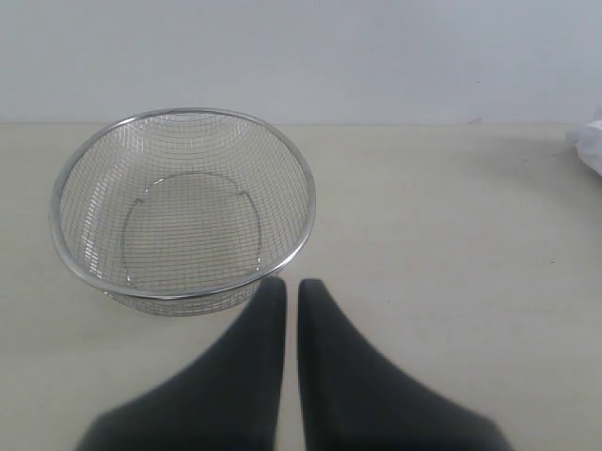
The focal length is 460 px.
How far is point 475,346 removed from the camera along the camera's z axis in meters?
0.333

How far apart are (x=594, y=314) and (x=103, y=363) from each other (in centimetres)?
36.8

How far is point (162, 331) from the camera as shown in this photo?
13.66 inches

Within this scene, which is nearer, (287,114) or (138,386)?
(138,386)

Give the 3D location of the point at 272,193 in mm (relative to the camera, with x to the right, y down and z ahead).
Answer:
(-28, -12, 485)

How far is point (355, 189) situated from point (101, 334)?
0.935 feet

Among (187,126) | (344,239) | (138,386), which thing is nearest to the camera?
(138,386)

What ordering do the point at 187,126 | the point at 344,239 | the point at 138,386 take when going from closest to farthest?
the point at 138,386 → the point at 344,239 → the point at 187,126

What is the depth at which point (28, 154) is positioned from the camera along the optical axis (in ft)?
1.872

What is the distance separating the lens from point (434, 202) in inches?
19.14

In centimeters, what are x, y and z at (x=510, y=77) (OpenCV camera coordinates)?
(29.9, -18.0, 66.2)

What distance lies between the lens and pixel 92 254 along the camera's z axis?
398 mm

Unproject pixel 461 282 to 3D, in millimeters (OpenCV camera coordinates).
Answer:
(135, 65, 387)

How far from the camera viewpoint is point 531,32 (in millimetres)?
622

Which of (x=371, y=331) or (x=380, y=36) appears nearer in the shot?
(x=371, y=331)

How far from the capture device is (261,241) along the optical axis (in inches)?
16.94

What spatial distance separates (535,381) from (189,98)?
53.1 cm

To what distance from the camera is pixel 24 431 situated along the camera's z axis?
11.03 inches

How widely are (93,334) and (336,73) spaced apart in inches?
17.91

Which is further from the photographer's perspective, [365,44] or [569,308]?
[365,44]

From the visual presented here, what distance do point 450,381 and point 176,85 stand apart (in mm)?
506

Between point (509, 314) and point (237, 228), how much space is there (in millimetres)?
248

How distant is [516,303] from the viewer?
370 mm
